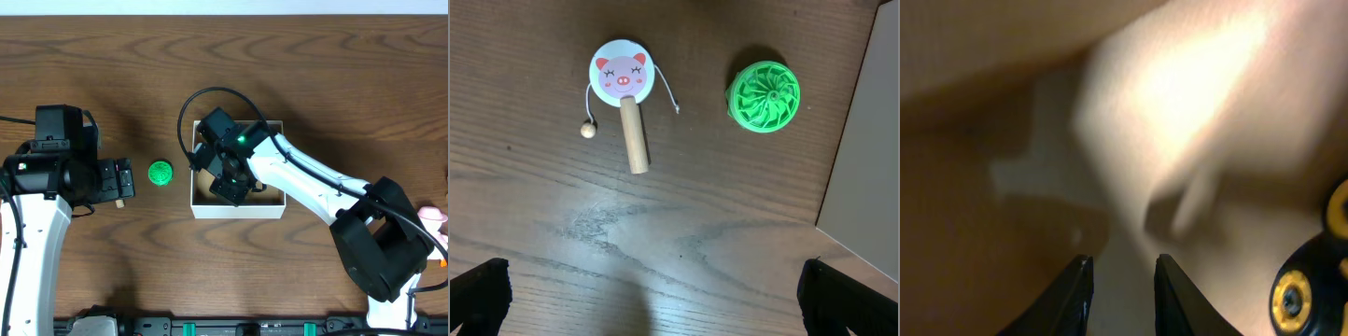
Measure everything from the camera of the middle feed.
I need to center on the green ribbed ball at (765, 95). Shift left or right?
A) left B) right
B
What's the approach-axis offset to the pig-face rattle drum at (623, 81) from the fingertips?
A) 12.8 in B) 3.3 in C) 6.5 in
C
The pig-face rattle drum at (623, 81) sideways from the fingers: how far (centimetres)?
2.0 cm to the left
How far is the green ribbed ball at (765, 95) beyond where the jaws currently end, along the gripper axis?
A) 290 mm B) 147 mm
B
